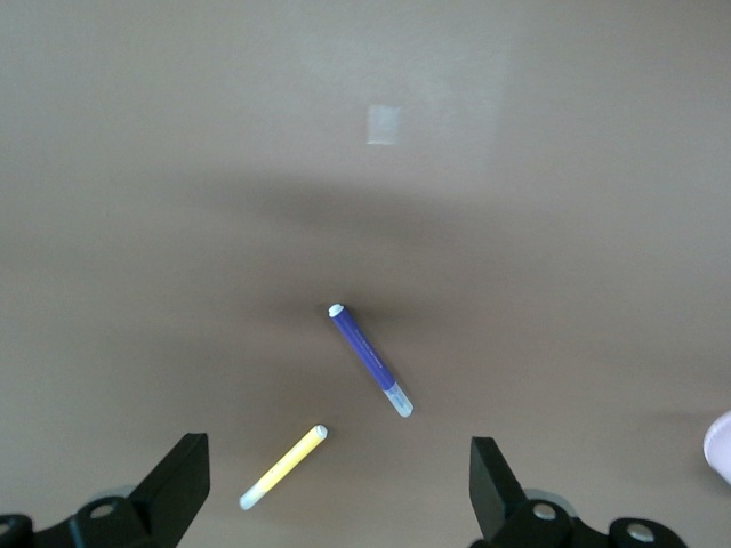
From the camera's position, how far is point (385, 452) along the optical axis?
462 mm

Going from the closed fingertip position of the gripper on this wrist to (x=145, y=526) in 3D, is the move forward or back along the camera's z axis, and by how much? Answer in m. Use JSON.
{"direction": "back", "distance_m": 0.054}

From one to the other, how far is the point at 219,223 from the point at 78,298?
6.29 inches

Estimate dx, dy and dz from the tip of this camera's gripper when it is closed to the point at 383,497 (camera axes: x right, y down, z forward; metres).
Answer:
(0.026, 0.176, 0.317)

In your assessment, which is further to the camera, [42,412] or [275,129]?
[42,412]

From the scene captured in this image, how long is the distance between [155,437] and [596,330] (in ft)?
1.498

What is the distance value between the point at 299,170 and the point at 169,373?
9.48 inches

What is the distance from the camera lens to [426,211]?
384 mm

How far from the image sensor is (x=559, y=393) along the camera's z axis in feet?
1.433

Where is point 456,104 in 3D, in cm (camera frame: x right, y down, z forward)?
(7.0, -14.1, 35.6)

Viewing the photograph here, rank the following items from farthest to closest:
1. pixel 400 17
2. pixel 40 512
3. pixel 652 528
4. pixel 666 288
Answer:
pixel 40 512 > pixel 666 288 > pixel 400 17 > pixel 652 528

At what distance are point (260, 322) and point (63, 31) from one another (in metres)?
0.282

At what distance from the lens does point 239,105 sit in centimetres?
35.9

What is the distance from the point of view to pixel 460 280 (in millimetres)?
402

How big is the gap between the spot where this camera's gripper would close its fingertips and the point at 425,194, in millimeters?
260

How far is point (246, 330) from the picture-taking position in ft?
1.382

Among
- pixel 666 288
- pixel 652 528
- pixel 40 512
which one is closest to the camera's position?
pixel 652 528

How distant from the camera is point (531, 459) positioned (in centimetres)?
46.2

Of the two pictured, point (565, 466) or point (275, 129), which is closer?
point (275, 129)

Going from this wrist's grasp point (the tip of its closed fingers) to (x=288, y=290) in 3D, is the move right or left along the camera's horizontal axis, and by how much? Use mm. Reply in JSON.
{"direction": "left", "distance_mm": 64}

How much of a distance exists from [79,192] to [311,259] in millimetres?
210

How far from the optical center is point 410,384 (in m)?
0.437

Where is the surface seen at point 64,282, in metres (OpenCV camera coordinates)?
(-0.284, 0.003, 0.409)

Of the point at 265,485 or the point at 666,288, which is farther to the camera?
the point at 265,485

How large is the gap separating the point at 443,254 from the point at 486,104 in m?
0.128

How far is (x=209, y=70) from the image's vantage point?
1.150 ft

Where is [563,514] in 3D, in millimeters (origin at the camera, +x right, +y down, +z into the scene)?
(46, 55, 103)
